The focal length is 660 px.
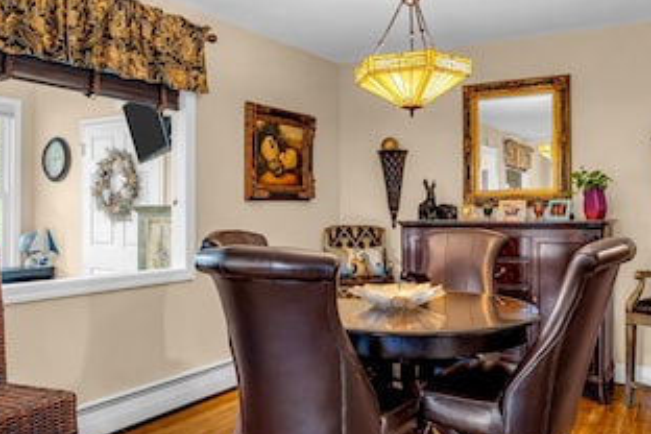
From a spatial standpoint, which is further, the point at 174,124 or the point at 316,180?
the point at 316,180

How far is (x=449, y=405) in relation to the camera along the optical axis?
2.50 metres

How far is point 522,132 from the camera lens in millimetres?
4957

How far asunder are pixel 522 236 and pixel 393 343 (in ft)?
7.55

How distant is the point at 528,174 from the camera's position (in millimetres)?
4916

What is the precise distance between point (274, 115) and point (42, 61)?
1.95 meters

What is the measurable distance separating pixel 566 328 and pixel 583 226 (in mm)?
2109

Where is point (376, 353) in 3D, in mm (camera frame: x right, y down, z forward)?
(182, 492, 2396)

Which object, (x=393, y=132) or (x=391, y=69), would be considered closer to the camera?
(x=391, y=69)

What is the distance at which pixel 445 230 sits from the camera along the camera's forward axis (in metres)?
4.44

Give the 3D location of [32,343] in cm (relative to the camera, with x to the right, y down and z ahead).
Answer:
(-141, 60, 313)

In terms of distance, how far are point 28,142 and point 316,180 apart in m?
2.45

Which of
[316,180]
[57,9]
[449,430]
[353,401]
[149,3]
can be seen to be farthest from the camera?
[316,180]

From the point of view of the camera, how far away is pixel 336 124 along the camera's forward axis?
566cm

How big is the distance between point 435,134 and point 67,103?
9.74 feet

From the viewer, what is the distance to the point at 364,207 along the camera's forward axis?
5.57 m

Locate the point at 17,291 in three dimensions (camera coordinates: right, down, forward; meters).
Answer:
(-1.45, 0.35, 3.06)

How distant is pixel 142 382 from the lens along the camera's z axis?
12.3 feet

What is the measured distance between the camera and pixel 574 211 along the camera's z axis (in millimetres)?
4698

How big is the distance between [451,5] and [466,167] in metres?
1.43

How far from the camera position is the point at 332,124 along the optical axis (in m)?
5.60

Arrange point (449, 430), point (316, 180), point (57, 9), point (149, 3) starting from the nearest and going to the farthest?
point (449, 430)
point (57, 9)
point (149, 3)
point (316, 180)

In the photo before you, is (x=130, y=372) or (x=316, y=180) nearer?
(x=130, y=372)
